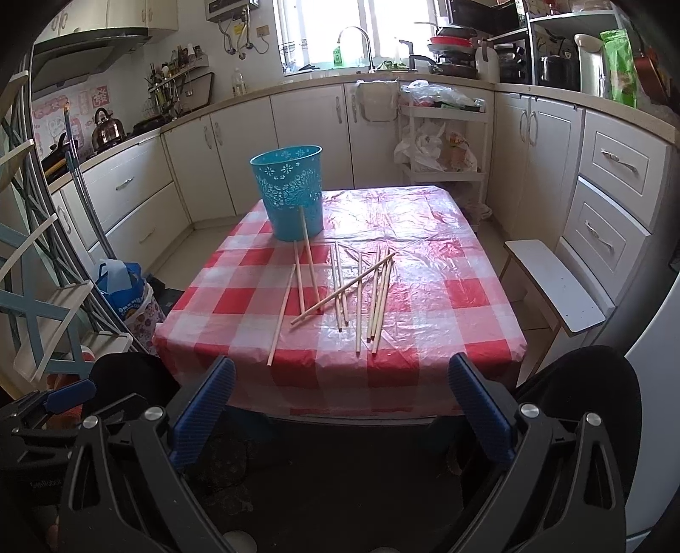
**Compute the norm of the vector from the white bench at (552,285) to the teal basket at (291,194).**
The distance separating the white bench at (552,285) and the teal basket at (291,194) is roughly 67.3 centimeters.

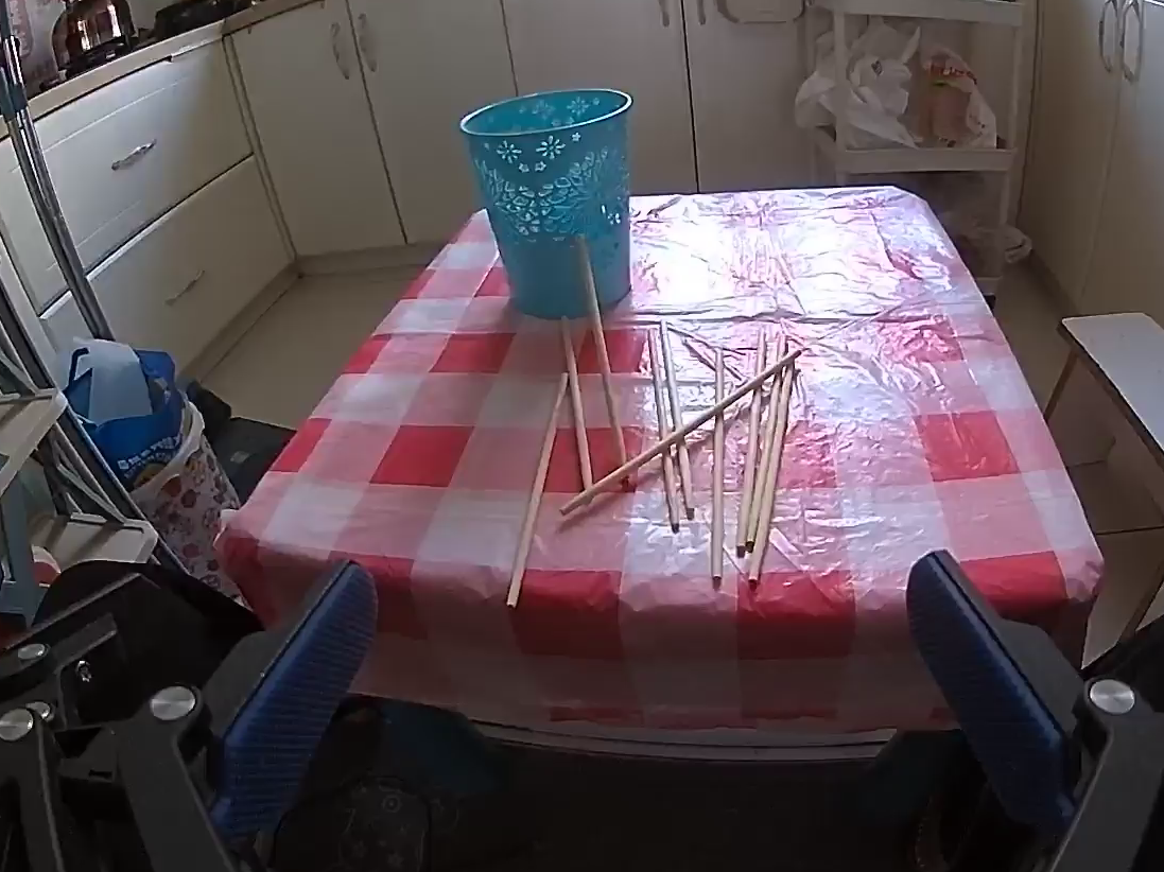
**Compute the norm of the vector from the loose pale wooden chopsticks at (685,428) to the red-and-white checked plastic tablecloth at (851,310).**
The distance separating the loose pale wooden chopsticks at (685,428) and the red-and-white checked plastic tablecloth at (851,310) is roughly 18.6 centimeters.

